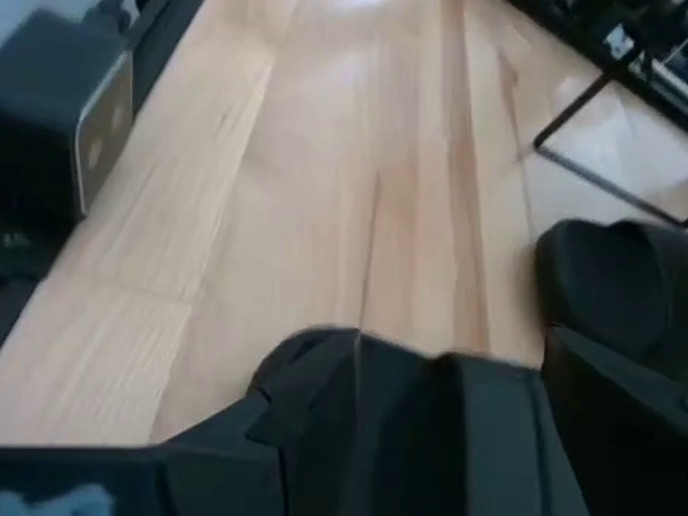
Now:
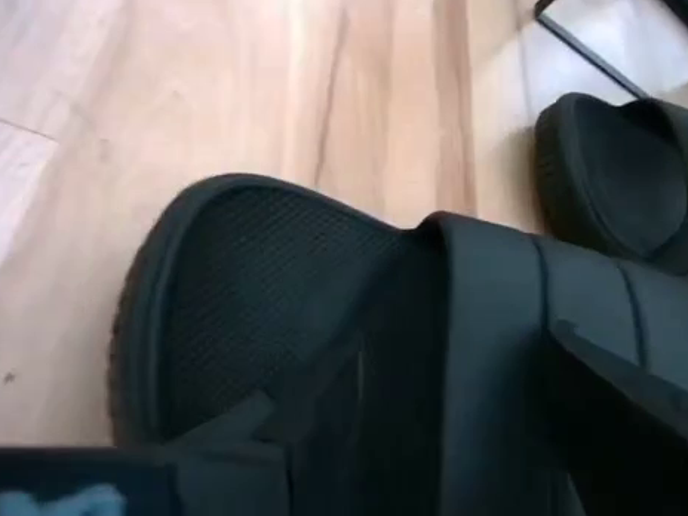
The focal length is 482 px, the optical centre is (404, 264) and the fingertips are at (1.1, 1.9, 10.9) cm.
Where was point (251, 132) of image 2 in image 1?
[314, 281]
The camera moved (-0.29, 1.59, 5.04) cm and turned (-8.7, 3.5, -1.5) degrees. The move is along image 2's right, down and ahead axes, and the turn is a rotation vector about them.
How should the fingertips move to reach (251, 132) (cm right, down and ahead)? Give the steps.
In image 1: (314, 281)
Lens distortion: small
With the camera's turn undone = (314, 281) rotated by (8.7, -3.5, 1.5) degrees = (283, 204)
Disparity in y = 204 - 132 = 72 px
Pixels from centre = 204 - 264 = -60 px
Depth = (focal length × move down - pixels from centre × move ahead) / disparity = (482 × 1.59 - (-60) × 5.04) / 72 = (766.38 - (-302.4)) / 72 = 1068.78 / 72 = 14.8 cm
Right of the camera = (x - centre x) × depth / focal length = (251 - 404) × 14.8 / 482 = -4.7 cm
Down from the camera = (y - centre y) × depth / focal length = (132 - 264) × 14.8 / 482 = -4.1 cm
Offset = (right, down, depth) - fingertips = (-4.7, -4.1, 14.8) - (1.1, 1.9, 10.9) = (-5.8, -6.0, 3.9) cm
Between the fingers? no
